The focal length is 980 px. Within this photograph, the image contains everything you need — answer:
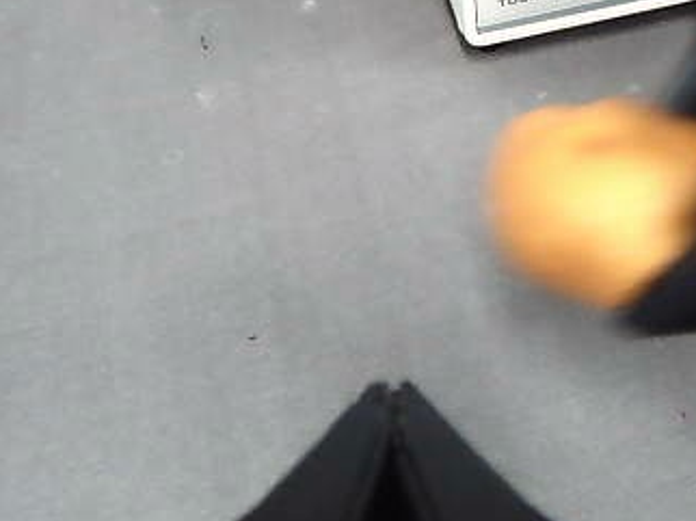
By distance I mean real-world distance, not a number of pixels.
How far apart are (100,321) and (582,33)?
0.342 meters

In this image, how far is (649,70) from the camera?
586mm

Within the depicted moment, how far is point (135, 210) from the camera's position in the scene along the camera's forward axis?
58.3 centimetres

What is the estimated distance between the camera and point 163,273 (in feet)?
1.812

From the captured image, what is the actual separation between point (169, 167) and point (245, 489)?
21.8 centimetres

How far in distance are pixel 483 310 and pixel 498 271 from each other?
2.6 centimetres

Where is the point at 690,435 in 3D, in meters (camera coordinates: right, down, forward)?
(0.157, 0.080, 0.448)

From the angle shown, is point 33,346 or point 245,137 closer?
point 33,346

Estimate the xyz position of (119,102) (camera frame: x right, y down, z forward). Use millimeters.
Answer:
(-148, -103, 641)

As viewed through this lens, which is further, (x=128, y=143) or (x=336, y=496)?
(x=128, y=143)

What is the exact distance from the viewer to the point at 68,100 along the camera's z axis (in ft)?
2.131

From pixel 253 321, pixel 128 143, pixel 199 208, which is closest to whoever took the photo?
pixel 253 321

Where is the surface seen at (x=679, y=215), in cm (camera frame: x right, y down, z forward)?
(10.5, -1.4, 30.6)

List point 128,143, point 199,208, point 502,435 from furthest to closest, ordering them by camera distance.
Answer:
point 128,143, point 199,208, point 502,435

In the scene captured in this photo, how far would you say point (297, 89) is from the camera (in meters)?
0.623

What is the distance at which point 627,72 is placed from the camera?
0.587 m

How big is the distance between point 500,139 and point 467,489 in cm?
48.9

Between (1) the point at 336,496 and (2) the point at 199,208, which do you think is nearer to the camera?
(1) the point at 336,496

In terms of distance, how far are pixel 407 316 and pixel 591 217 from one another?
0.204m

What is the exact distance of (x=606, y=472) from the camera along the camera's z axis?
1.458ft

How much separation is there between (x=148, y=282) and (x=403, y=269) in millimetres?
142

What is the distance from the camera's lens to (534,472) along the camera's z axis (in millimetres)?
450

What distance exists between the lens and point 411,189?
561mm
